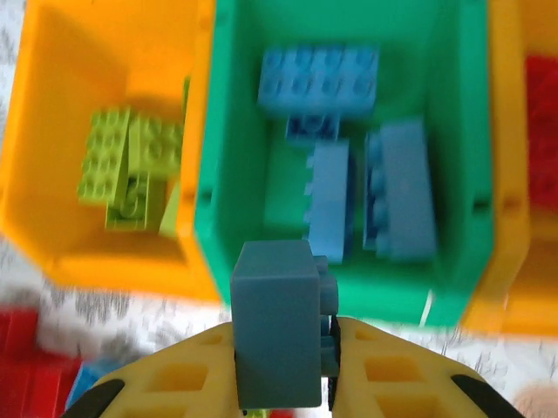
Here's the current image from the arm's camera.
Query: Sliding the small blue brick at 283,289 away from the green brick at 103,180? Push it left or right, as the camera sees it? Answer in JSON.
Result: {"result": "right"}
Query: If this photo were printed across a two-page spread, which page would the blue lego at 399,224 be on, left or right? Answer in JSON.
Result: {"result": "right"}
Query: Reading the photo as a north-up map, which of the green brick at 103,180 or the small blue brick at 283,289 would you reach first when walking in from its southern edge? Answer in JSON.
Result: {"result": "the small blue brick"}
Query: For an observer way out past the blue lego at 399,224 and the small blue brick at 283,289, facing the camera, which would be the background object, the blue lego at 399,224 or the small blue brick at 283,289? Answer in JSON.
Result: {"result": "the small blue brick"}
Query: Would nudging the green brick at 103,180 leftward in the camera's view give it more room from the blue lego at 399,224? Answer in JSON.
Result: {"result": "yes"}
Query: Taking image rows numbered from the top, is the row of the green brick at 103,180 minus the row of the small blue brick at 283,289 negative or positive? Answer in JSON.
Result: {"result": "negative"}
